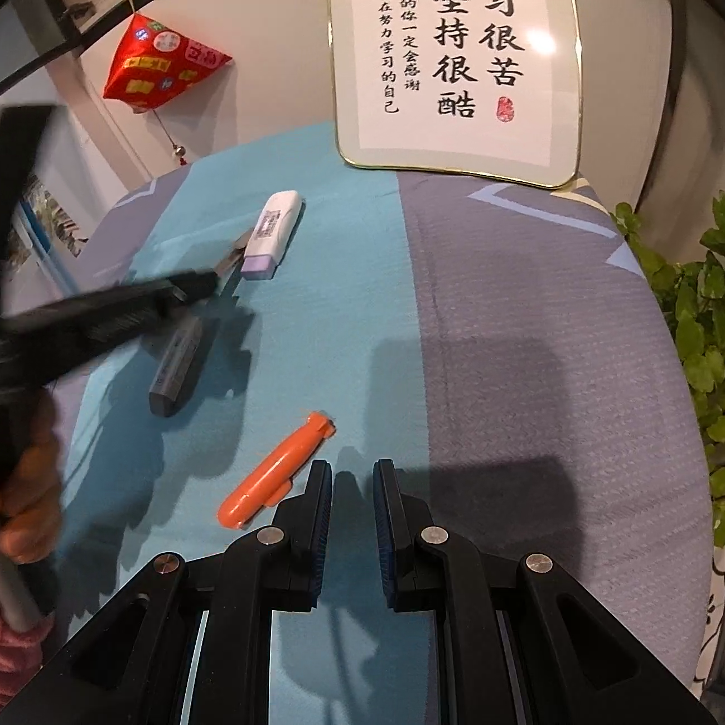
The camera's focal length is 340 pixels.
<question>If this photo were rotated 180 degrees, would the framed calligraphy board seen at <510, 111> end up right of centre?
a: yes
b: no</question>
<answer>b</answer>
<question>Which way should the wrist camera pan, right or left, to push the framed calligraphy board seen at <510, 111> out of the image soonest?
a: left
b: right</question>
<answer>a</answer>
